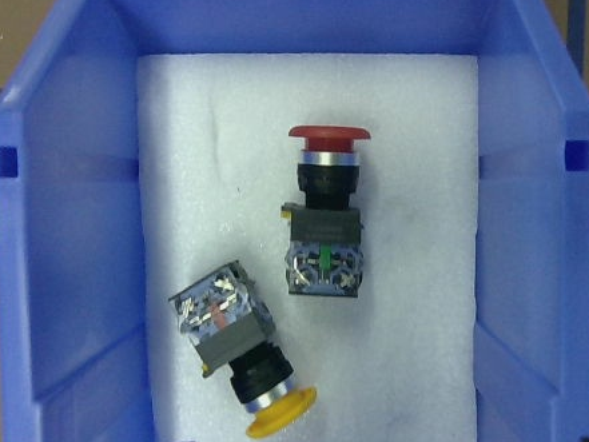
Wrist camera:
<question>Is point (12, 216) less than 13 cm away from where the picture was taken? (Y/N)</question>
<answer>N</answer>
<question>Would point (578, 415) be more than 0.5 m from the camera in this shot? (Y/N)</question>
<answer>N</answer>
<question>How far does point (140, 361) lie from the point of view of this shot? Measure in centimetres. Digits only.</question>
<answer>31.5</answer>
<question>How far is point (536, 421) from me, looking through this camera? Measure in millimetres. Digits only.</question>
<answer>219</answer>
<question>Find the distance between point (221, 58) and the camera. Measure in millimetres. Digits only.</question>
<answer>316</answer>
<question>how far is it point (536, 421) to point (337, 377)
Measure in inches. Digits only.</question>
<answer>4.7</answer>
